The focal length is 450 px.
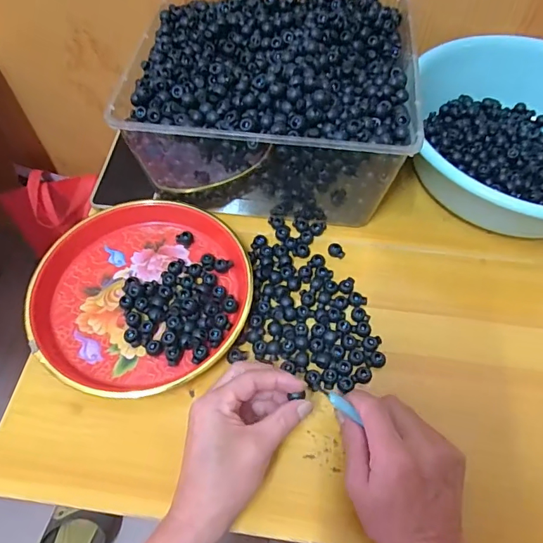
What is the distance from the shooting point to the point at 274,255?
1.620 feet

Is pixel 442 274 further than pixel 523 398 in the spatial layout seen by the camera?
Yes

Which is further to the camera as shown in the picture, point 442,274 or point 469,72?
point 469,72

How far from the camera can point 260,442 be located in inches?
13.53

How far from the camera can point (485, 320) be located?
47.2cm

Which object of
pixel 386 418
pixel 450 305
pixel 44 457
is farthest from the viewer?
pixel 450 305

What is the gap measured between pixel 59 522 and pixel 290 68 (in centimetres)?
77.4

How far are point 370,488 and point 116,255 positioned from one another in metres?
0.341

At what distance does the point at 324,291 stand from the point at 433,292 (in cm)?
12.1

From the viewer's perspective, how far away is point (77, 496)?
402 millimetres

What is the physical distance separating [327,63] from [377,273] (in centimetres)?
22.7

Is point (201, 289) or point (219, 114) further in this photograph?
point (201, 289)

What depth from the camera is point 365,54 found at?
0.480m

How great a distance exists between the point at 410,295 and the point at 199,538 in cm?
31.1

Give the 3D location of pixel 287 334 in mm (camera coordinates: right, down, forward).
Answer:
(16, 61, 441)

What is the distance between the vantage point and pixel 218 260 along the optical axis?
1.579ft

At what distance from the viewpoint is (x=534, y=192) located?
50.9cm

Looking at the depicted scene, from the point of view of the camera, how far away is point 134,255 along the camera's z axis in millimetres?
494

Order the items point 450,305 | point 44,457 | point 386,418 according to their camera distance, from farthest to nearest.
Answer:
point 450,305, point 44,457, point 386,418

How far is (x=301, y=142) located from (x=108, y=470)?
343 mm

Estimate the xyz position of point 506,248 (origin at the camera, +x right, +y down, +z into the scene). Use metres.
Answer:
(0.264, -0.027, 0.509)

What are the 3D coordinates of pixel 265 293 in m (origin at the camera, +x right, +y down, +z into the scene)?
(-0.006, 0.023, 0.468)

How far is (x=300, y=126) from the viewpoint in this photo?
40.7 cm
